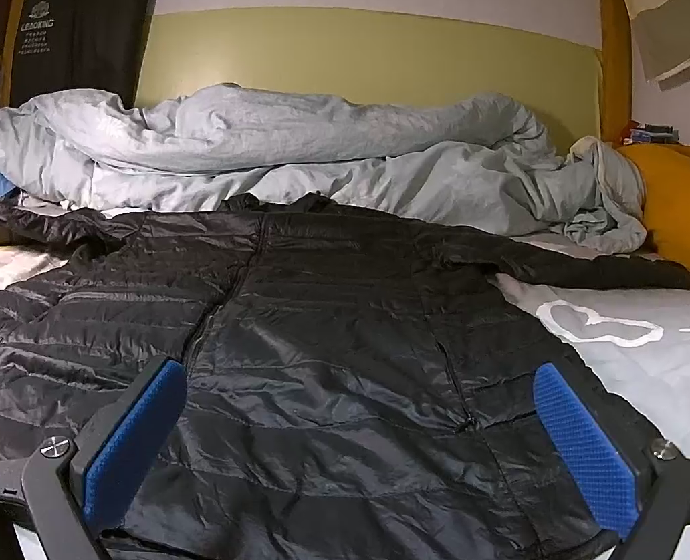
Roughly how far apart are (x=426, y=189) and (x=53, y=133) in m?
0.87

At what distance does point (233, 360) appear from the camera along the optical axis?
0.825ft

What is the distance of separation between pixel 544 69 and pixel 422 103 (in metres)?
0.43

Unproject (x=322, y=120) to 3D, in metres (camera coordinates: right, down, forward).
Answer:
(-0.046, -0.312, 0.767)

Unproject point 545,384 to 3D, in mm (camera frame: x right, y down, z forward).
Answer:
(53, 29, 99)

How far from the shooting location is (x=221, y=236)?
22.36 inches

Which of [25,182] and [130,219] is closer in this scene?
[130,219]

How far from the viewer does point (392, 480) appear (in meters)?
0.17

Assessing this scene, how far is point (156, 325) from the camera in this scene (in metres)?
0.29

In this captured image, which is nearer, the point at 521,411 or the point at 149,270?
the point at 521,411

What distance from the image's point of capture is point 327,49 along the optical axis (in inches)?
40.61

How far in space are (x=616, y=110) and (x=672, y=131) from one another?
26.3 centimetres

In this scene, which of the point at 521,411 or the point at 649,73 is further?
the point at 649,73

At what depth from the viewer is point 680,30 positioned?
64.9cm

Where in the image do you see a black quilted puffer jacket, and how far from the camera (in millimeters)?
(333,349), 275 millimeters

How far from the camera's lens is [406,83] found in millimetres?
1067

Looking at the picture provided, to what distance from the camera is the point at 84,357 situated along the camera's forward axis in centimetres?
23.1

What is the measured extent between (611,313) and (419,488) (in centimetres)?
33.6
